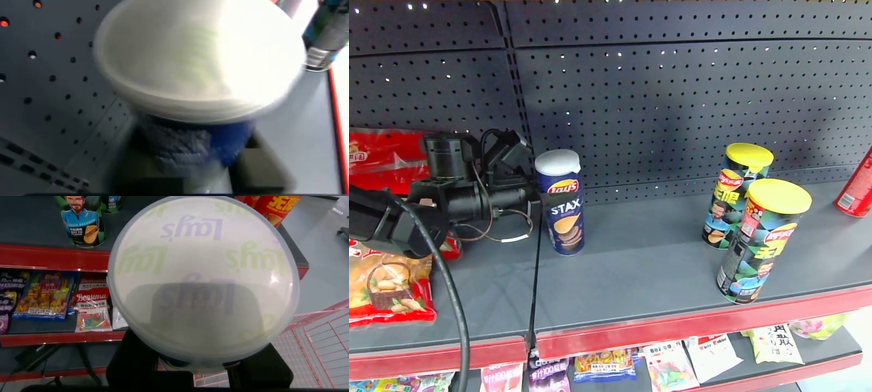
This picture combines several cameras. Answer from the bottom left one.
Operator: What's the distance to point (87, 363) from the camera position? Reply in plain English.
Robot: The camera depth at point (87, 363) is 36.7 inches.
Operator: Distance of the pink cart seen at (321, 343) relative to point (43, 318)? Reply in plain English.
Robot: The straight-line distance between point (43, 318) and the pink cart seen at (321, 343) is 69.3 inches.
Operator: Depth reading at the pink cart seen at (321, 343)? Reply in plain English.
Robot: Along the camera's viewing axis, the pink cart seen at (321, 343) is 54.0 inches out.
Operator: depth check: point (65, 251) vs point (338, 247), which is farther
Reply in plain English.
Robot: Looking at point (65, 251) and point (338, 247), the one further back is point (338, 247).
Operator: depth of point (72, 361)
Reply in plain English.
Robot: Measured from the camera, point (72, 361) is 36.7 inches away.
Operator: What depth would a depth sensor at the camera report for point (94, 237)? Reply in plain English.
Robot: The z-distance from the camera to point (94, 237) is 12.4 inches.
Operator: Looking at this photo, what's the depth of point (43, 318)? Reply in plain English.
Robot: Measured from the camera, point (43, 318) is 24.7 inches away.
Operator: Not the pixel distance, the real one: how far is point (72, 361) from point (338, 247)? Reply in plain English.
Robot: Going straight from point (72, 361) to point (338, 247) covers 116.8 inches.
